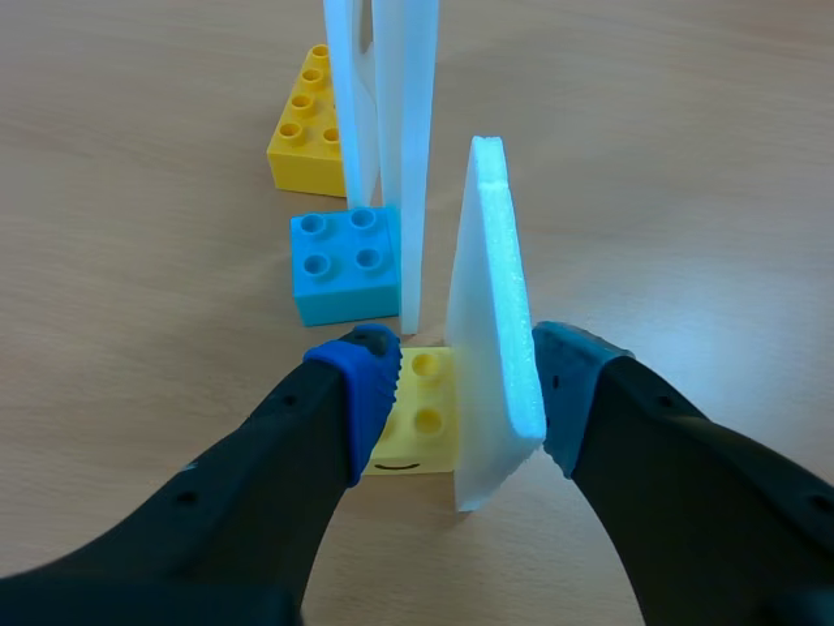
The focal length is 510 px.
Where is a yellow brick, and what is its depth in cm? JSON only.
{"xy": [418, 442], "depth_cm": 13.9}
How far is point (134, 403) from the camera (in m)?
0.15
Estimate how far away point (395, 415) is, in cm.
14.5
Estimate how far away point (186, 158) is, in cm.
20.3
